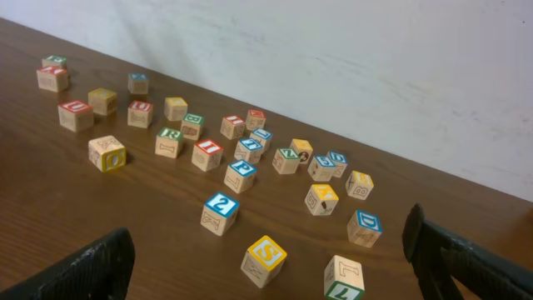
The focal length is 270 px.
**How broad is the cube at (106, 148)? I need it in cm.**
4.3 cm or so.

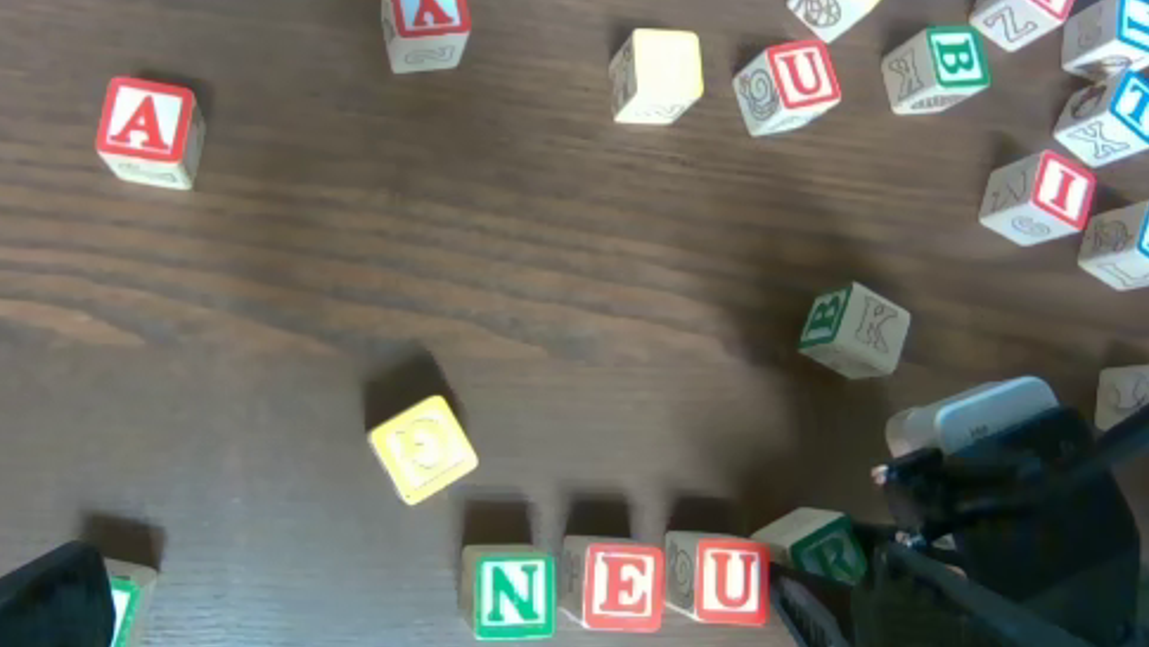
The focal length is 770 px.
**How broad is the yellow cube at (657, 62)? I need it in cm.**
3.8 cm or so.

